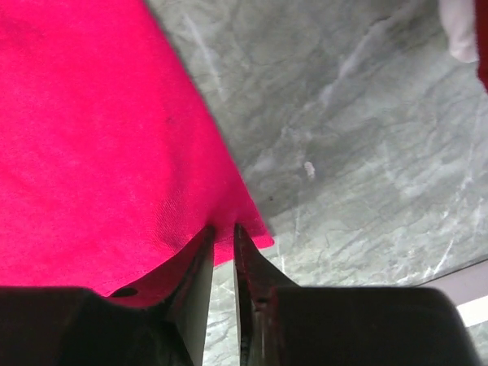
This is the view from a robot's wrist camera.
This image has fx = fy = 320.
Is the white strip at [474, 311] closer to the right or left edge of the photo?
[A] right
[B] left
A
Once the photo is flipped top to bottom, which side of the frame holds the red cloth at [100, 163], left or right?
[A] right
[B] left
B
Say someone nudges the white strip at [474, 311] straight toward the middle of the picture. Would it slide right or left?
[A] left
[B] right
A
